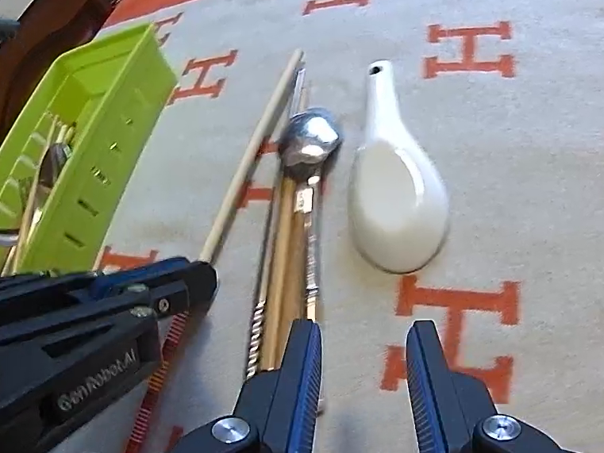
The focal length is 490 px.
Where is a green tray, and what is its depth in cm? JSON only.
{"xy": [109, 94], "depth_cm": 25.5}
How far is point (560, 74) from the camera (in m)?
0.216
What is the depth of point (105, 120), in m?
0.256
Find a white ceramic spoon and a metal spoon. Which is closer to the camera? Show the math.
White ceramic spoon: at (397, 187), depth ≈ 19.3 cm
Metal spoon: at (313, 134), depth ≈ 23.4 cm
Compare the depths: 19.3 < 23.4
Closer: white ceramic spoon
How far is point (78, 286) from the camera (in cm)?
17.0
